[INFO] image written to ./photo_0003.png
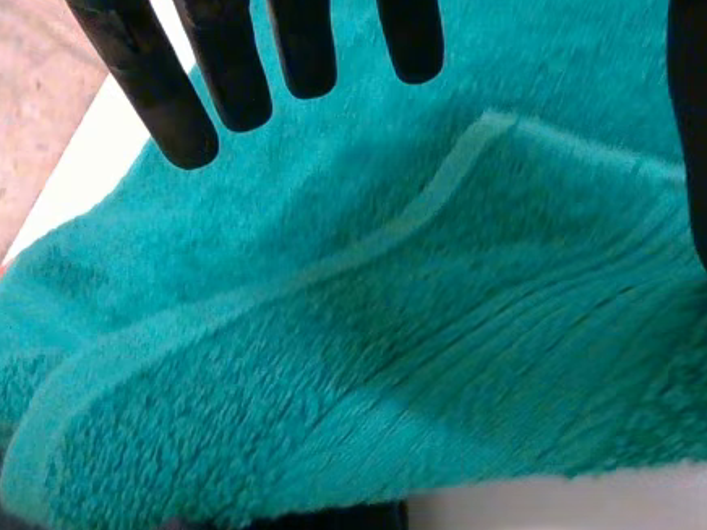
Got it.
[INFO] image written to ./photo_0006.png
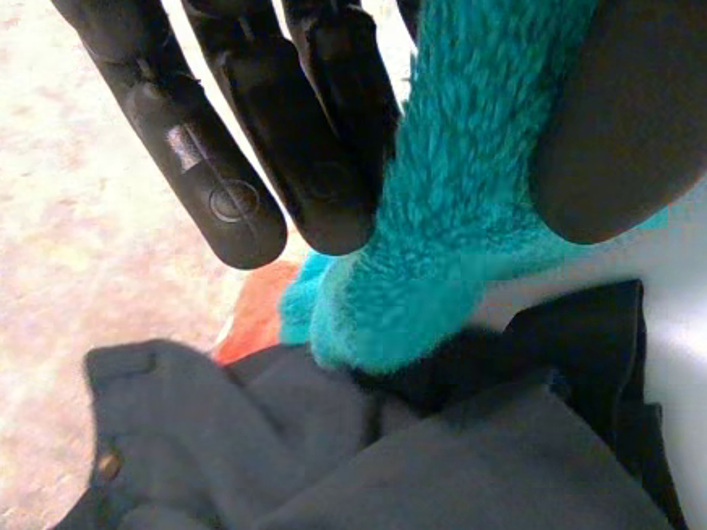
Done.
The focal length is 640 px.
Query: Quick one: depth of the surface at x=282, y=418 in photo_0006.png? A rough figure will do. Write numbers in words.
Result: Thirty-two centimetres.
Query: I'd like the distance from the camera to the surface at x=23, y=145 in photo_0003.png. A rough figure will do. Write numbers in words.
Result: Fifty centimetres.
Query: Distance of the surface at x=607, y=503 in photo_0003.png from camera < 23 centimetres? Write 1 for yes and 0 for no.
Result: 1
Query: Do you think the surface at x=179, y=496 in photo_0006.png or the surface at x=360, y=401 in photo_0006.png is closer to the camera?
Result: The surface at x=360, y=401 in photo_0006.png.
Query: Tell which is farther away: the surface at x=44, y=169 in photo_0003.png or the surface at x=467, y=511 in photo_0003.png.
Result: The surface at x=44, y=169 in photo_0003.png.
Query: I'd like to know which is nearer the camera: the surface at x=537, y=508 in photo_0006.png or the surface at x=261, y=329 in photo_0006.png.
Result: The surface at x=537, y=508 in photo_0006.png.
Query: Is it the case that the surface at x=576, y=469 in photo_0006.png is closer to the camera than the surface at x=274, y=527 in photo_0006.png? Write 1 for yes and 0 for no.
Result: 1
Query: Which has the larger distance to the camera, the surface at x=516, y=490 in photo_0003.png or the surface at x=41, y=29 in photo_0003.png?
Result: The surface at x=41, y=29 in photo_0003.png.
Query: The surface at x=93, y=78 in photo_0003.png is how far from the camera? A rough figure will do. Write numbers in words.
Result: Fifty-three centimetres.
